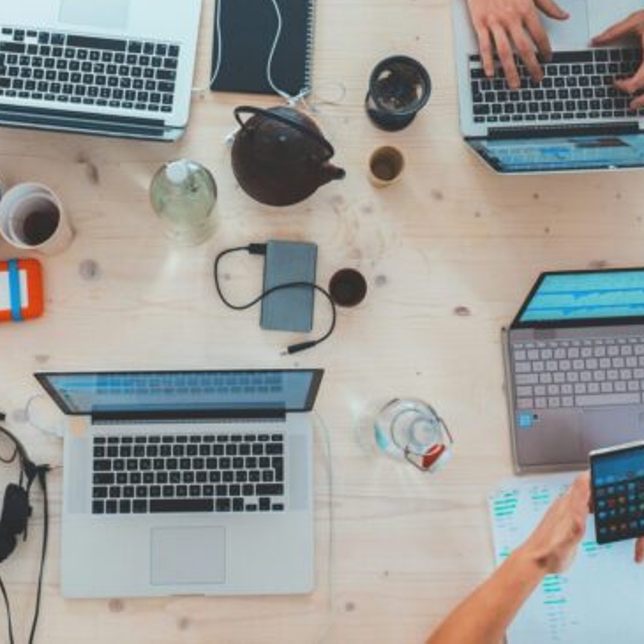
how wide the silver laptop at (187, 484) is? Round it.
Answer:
About 0.3 m, judging by the image.
